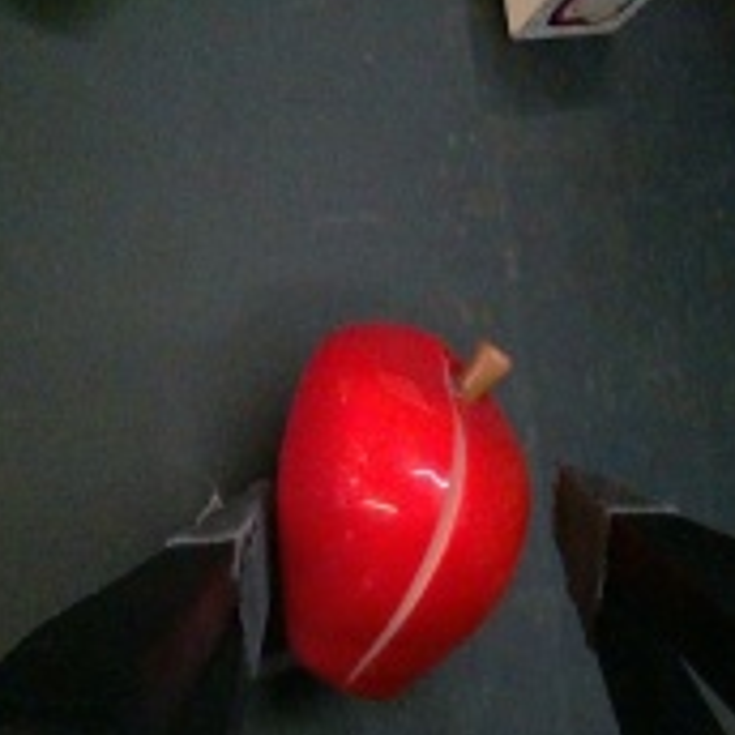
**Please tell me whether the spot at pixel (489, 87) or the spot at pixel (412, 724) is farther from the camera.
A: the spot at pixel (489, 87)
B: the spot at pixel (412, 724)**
A

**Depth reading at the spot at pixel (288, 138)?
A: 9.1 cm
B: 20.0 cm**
B

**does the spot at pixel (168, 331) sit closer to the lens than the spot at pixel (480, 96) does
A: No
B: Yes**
B

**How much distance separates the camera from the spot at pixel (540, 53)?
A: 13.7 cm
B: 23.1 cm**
B

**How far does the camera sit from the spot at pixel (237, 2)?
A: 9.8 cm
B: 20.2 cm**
B

